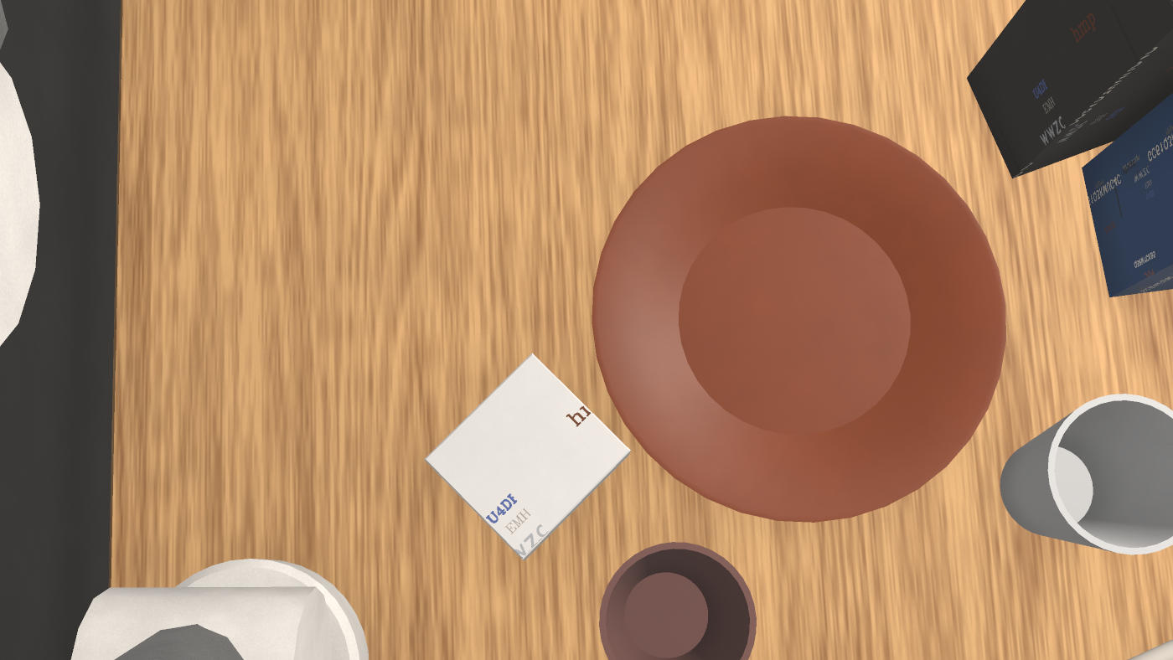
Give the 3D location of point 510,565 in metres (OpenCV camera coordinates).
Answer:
(-0.039, 0.123, 0.677)

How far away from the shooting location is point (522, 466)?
660 millimetres

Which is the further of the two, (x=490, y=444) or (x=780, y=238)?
(x=780, y=238)

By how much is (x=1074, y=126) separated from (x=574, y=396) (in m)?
0.280

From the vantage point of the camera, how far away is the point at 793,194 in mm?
707

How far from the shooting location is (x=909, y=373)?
68.9cm

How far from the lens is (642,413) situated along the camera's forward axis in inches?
26.56

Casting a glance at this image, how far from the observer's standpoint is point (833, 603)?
0.673 meters

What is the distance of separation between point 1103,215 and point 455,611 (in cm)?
40.2

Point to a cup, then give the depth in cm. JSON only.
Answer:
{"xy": [677, 607], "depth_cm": 66.9}

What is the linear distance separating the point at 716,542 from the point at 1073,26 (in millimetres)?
305

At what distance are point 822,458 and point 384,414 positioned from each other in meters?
0.231

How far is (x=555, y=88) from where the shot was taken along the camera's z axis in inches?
28.54

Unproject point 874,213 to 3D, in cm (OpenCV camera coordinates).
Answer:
(15.5, -6.3, 70.3)

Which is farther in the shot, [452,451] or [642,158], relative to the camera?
[642,158]

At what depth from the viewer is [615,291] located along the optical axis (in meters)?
0.687

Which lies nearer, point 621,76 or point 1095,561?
point 1095,561

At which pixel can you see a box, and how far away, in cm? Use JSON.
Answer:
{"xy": [528, 456], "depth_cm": 66.1}

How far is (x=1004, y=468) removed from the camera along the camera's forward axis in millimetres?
682
